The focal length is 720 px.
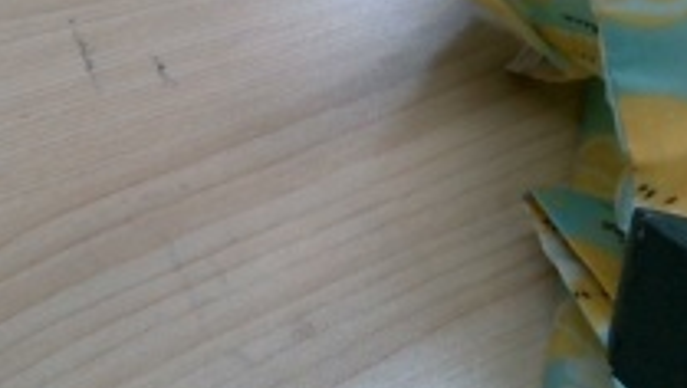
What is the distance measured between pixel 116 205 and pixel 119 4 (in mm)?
90

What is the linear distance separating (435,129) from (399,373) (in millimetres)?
77

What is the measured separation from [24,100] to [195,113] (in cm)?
5.5

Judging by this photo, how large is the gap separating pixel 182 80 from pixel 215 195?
4.8 cm

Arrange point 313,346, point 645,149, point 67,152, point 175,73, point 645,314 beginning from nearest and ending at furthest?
point 645,314, point 645,149, point 313,346, point 67,152, point 175,73

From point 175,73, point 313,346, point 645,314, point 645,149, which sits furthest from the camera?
point 175,73

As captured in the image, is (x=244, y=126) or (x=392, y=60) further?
(x=392, y=60)

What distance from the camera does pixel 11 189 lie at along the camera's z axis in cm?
18.8

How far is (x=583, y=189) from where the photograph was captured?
0.633ft

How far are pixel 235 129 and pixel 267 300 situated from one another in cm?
5.8

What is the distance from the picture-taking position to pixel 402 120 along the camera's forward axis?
8.43 inches

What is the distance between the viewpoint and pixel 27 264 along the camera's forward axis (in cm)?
17.4

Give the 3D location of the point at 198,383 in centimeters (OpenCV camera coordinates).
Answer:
(-3.3, 4.3, 15.8)

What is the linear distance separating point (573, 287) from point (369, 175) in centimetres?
6.0

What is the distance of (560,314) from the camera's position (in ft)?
0.569

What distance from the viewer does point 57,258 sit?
0.576 ft

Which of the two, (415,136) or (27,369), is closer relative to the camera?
(27,369)

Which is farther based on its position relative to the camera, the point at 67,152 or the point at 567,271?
the point at 67,152

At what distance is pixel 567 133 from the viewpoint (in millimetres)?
215

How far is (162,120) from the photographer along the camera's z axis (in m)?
0.208

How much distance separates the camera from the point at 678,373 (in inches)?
3.54

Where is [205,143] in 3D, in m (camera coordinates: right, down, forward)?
(-0.040, -0.015, 0.204)

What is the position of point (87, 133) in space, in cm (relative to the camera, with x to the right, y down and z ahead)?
(-7.6, -1.8, 20.3)
